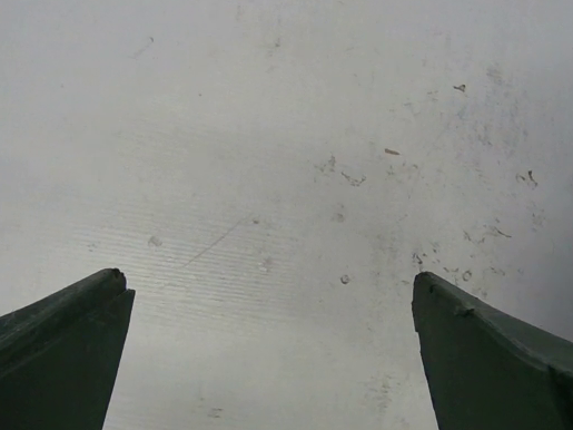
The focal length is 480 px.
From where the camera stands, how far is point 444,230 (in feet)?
1.233

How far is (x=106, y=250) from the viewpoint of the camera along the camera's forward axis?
31.9 centimetres

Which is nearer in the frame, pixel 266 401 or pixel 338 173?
pixel 266 401

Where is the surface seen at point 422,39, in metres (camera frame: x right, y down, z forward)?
(0.116, -0.150, 0.414)

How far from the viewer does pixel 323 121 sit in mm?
376

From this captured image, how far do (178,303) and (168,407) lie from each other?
66 millimetres

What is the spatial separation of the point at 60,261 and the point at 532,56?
0.427m

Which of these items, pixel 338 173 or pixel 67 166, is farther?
pixel 338 173

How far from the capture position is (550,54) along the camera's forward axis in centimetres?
44.1

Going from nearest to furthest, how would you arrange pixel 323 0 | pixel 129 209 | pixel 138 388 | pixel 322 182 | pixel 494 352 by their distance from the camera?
1. pixel 494 352
2. pixel 138 388
3. pixel 129 209
4. pixel 322 182
5. pixel 323 0

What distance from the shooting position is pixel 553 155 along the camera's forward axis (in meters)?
0.415

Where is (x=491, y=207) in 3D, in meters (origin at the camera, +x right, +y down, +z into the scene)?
(0.166, -0.006, 0.390)

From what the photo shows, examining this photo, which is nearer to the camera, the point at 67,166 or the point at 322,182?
the point at 67,166

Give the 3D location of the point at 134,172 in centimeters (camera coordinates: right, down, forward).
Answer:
(-10.6, -3.0, 33.6)

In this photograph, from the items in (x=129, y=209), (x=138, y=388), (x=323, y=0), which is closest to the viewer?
(x=138, y=388)

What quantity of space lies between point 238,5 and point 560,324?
360mm

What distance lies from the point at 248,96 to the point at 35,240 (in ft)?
0.594

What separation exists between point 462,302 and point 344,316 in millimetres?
237

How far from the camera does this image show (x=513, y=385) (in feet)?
0.266

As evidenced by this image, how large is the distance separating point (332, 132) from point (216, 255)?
5.18 inches

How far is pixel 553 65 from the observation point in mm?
439

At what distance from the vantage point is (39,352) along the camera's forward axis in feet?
0.314

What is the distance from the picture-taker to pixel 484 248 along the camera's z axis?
37.9cm
